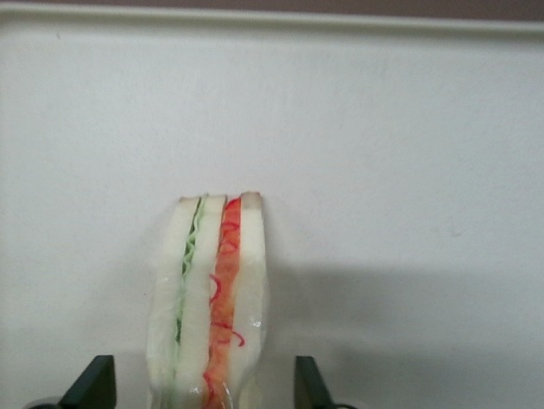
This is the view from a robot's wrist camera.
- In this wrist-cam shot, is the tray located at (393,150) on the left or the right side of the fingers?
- right
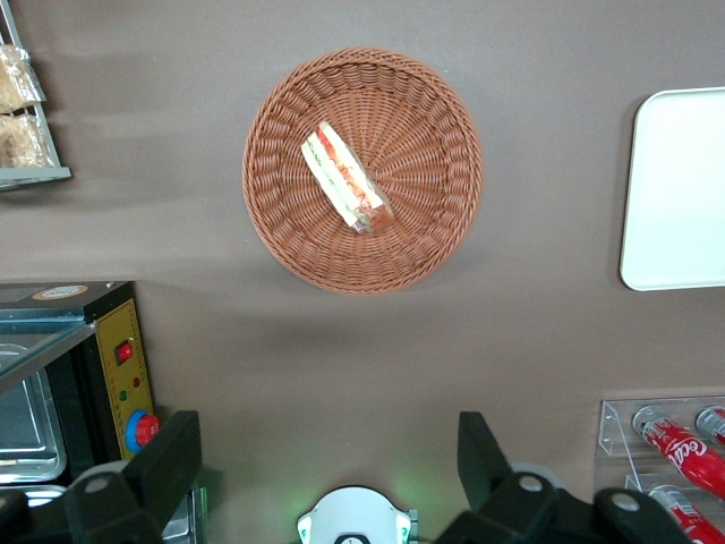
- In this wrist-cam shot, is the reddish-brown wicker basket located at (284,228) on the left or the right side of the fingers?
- left
